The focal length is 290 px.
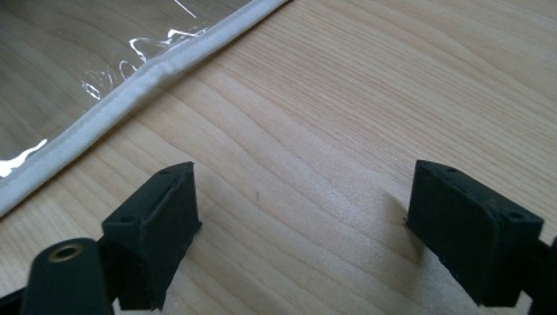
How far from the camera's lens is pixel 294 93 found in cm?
14.3

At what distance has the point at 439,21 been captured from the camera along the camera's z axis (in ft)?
0.548

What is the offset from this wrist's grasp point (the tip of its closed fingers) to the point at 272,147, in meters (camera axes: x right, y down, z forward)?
(-0.011, -0.011, 0.016)

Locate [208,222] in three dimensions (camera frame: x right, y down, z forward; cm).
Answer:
(-2.8, 2.6, 11.3)

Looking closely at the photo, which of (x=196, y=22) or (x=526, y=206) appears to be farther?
(x=196, y=22)

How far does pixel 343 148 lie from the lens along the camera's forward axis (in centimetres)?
12.8

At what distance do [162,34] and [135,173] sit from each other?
0.277ft

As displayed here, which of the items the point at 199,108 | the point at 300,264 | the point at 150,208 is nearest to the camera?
the point at 150,208

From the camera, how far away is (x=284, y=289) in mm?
102

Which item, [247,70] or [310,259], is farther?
[247,70]

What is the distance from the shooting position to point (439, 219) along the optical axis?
0.079m

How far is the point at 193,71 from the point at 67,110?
62mm

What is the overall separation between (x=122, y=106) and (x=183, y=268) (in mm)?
77

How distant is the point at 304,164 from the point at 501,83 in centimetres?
11.2

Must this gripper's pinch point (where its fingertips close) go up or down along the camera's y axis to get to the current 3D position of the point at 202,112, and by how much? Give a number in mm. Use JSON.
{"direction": "up", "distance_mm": 28}

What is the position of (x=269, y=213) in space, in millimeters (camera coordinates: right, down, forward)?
(-3, 22, 115)

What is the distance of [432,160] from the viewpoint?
12.5 centimetres

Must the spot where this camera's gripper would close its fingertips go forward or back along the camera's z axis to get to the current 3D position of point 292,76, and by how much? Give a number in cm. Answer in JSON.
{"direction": "forward", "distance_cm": 3.6}

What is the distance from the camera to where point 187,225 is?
0.279 ft

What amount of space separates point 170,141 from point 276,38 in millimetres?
83

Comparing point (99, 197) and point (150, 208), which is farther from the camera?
point (99, 197)

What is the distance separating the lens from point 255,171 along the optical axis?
0.405ft

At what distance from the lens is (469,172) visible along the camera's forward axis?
4.81 inches

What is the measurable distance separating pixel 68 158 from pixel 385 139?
139 millimetres

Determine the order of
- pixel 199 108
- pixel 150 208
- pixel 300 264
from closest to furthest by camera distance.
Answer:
pixel 150 208 → pixel 300 264 → pixel 199 108

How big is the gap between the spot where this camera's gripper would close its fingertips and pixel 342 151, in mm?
26

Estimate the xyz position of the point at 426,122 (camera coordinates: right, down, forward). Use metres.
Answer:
(0.070, -0.016, 0.134)
